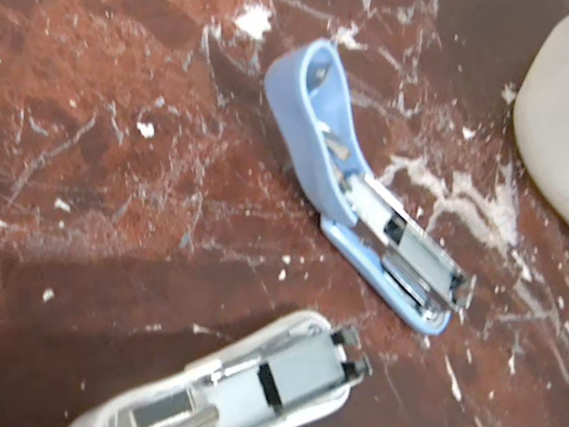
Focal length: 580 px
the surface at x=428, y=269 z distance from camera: 0.238 m.
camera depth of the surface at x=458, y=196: 0.289 m.
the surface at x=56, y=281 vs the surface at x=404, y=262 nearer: The surface at x=56, y=281.
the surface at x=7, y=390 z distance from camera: 0.141 m.
